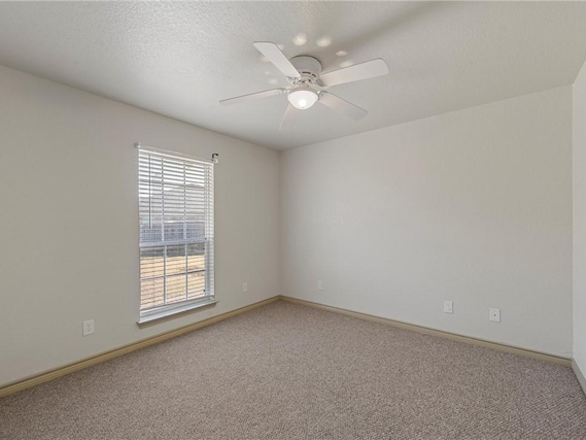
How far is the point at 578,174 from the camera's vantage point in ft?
7.91

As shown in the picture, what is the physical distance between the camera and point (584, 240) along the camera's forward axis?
2.24 m

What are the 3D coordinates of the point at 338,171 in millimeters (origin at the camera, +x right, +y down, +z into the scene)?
(612, -658, 4092)

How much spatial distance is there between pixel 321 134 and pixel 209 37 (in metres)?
2.21

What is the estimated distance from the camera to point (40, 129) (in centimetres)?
238

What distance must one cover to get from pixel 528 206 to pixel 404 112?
1.46 meters

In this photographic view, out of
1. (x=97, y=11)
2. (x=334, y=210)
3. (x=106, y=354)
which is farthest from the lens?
(x=334, y=210)

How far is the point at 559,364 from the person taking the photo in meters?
2.60

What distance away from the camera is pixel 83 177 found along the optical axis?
262 cm

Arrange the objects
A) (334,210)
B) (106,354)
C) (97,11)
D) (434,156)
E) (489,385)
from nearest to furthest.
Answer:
(97,11), (489,385), (106,354), (434,156), (334,210)

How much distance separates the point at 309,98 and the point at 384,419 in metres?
2.14

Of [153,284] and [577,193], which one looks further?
[153,284]

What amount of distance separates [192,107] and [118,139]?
0.76 m

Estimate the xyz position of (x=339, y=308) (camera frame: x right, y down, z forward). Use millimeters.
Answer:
(626, 1202, 4092)

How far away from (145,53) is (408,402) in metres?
2.98

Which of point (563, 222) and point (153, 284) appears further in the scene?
point (153, 284)

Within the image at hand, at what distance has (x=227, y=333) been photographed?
11.1 ft

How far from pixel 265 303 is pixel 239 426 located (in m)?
2.63

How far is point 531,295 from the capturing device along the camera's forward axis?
275cm

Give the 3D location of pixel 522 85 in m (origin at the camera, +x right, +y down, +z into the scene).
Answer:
(1.92, -1.13, 2.54)

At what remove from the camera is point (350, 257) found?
399 cm

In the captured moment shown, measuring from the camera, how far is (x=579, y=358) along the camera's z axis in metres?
2.38

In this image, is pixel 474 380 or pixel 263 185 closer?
pixel 474 380
